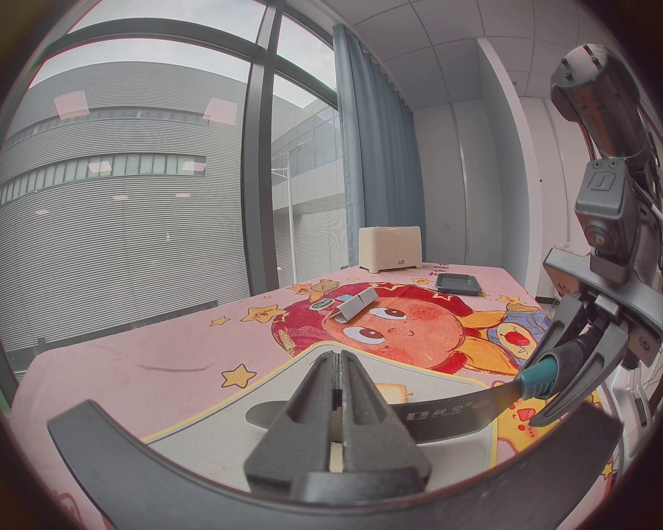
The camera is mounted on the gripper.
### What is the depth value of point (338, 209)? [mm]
Its depth is about 1290 millimeters.

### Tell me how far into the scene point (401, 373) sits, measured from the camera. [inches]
It's roughly 5.9 inches from the lens.

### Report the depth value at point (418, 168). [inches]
I'd estimate 86.3 inches.

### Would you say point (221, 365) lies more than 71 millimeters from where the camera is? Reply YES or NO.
YES

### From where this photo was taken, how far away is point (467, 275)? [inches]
That's 17.2 inches.

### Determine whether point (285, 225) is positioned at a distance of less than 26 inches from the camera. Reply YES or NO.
NO

